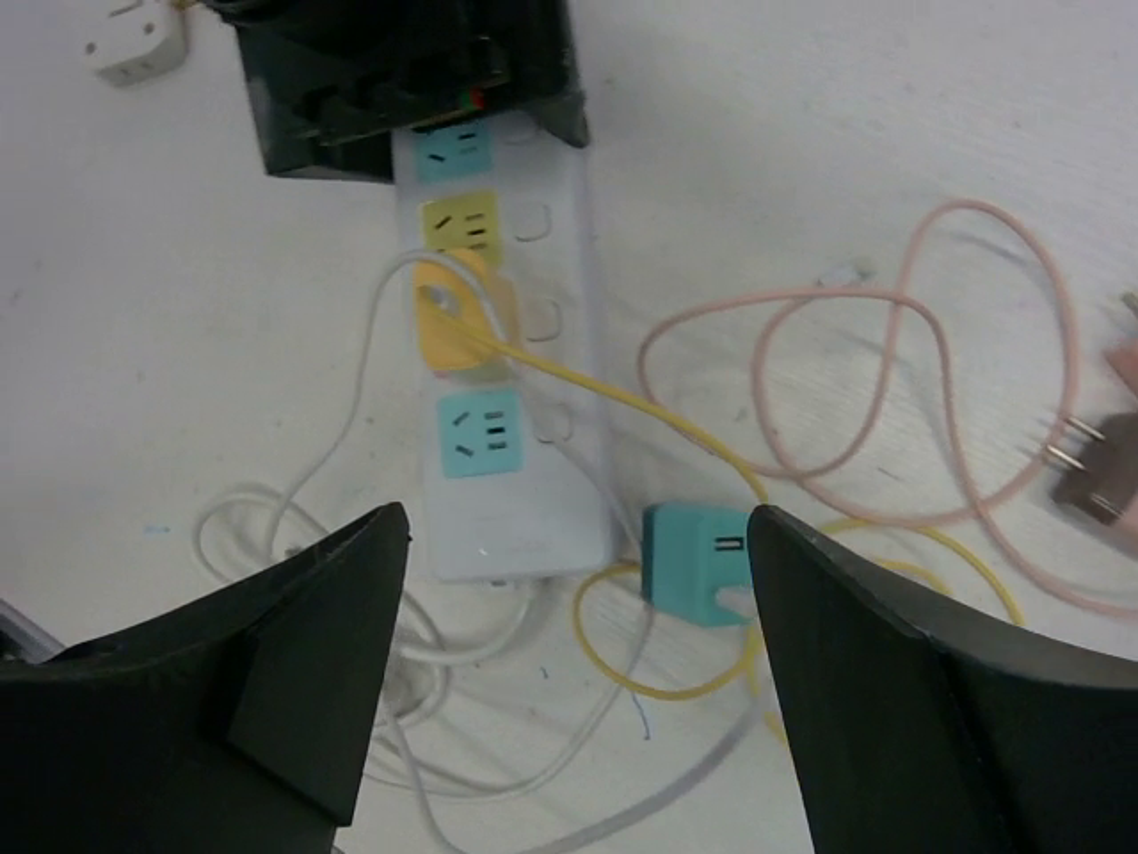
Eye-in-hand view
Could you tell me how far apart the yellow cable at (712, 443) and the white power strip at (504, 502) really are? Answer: 9.0 centimetres
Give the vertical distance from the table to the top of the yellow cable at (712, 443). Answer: 6.5 centimetres
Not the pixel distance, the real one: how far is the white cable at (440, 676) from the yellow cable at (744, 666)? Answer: 13.6 centimetres
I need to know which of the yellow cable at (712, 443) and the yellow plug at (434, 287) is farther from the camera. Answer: The yellow cable
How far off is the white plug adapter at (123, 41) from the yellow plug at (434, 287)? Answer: 25.6 centimetres
